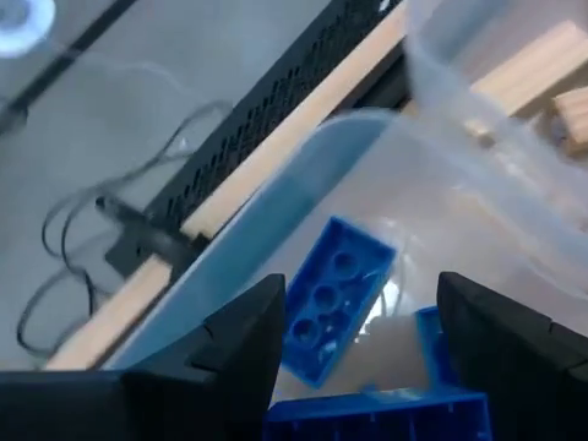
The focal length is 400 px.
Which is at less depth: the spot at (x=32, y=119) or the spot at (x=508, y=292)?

The spot at (x=508, y=292) is closer.

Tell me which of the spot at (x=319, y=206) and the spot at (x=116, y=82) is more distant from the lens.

the spot at (x=116, y=82)

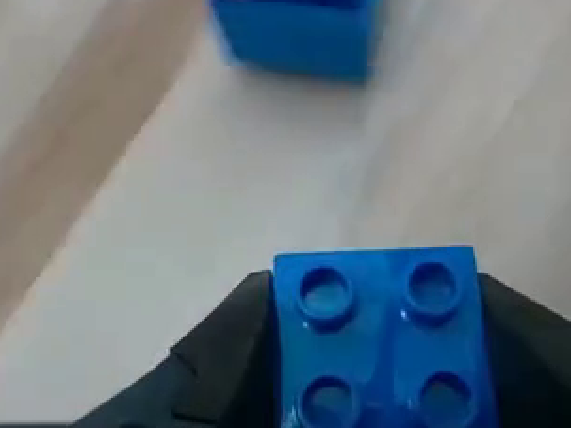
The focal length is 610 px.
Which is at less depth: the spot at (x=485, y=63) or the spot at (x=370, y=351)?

The spot at (x=370, y=351) is closer.

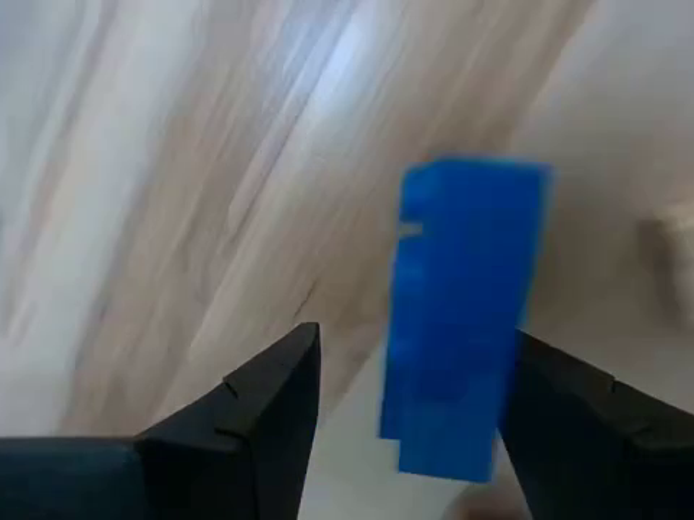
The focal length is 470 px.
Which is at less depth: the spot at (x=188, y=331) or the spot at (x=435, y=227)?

The spot at (x=435, y=227) is closer.

